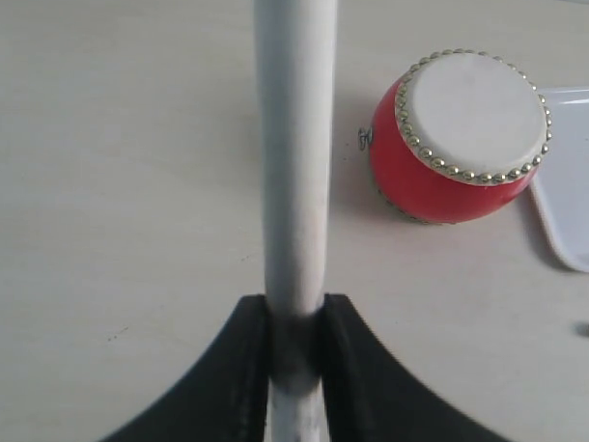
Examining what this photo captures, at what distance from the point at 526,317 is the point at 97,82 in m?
0.458

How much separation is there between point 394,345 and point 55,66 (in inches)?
16.53

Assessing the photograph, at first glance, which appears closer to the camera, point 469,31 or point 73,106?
point 73,106

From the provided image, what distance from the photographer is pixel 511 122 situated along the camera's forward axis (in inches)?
14.29

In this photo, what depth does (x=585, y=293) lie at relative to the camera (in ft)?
1.418

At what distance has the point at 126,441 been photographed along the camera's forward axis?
0.063 m

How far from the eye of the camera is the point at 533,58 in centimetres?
52.8

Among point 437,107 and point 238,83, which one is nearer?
point 437,107

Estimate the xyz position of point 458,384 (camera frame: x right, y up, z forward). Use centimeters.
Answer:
(13.2, -13.2, 39.5)

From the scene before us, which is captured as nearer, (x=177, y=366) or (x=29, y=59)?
(x=177, y=366)

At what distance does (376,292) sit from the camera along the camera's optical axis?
0.416 meters

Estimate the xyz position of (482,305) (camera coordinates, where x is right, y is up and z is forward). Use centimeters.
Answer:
(16.3, -7.3, 42.0)

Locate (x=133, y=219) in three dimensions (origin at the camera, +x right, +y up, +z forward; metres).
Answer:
(-0.143, 0.001, 0.422)

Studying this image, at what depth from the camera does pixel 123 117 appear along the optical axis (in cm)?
45.9

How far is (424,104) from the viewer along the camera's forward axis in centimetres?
36.2

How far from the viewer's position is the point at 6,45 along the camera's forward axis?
0.477m

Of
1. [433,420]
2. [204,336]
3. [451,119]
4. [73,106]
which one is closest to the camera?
[433,420]

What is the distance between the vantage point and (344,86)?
494 mm

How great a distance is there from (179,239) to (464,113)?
258mm

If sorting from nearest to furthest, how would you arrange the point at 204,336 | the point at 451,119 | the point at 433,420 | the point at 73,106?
1. the point at 433,420
2. the point at 451,119
3. the point at 204,336
4. the point at 73,106

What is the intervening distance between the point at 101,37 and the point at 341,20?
0.847ft

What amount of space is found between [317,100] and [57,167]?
0.419 m

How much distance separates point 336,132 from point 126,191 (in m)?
0.208
